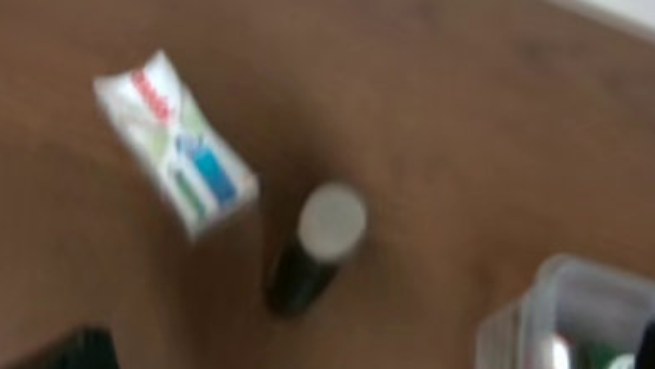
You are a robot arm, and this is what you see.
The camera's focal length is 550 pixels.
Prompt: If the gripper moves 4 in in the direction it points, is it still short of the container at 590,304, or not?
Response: Yes.

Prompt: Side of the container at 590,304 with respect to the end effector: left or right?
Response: It's right for the container at 590,304.

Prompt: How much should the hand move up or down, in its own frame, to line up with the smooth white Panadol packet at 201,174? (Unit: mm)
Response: It's 86 mm down in the gripper's frame.

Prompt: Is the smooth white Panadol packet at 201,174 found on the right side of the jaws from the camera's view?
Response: No.

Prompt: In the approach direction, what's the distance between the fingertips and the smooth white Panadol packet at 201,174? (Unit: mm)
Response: About 227 mm along the axis.

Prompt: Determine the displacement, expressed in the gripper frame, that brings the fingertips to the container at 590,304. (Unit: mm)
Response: It's 141 mm right, 160 mm down and 194 mm forward.

